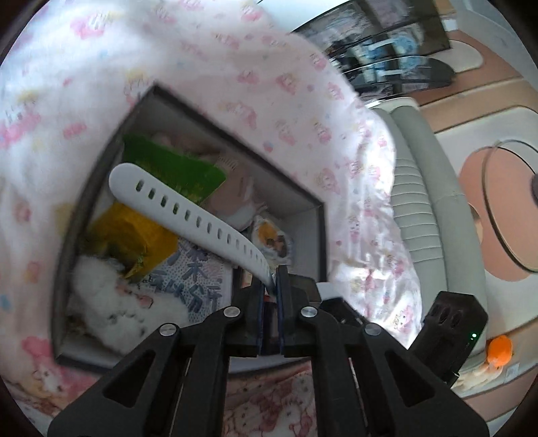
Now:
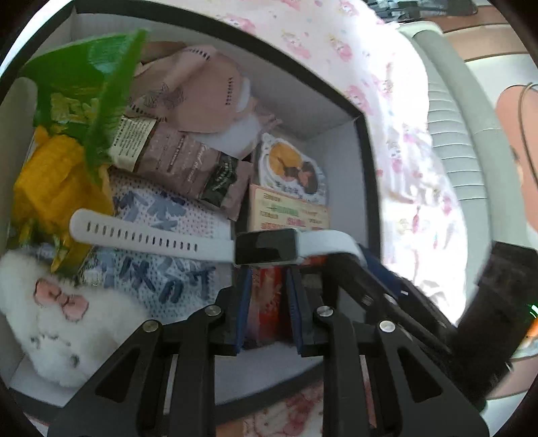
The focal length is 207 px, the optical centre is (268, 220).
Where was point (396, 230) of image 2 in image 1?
[351, 288]
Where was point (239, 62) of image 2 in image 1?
[251, 171]
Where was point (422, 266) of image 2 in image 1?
[374, 316]
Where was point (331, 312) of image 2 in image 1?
on the gripper
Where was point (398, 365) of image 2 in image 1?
on the gripper
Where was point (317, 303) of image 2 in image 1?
on the gripper
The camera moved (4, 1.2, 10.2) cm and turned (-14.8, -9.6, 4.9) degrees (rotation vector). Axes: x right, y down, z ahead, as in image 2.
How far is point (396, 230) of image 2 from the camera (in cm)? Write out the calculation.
Same point in image 1: (351, 288)
Lens distortion: too large to triangulate
Depth by eye ≈ 35.7 cm
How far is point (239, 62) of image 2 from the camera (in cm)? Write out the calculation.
Same point in image 1: (251, 171)
Lens distortion: too large to triangulate
Depth by eye ≈ 15.0 cm
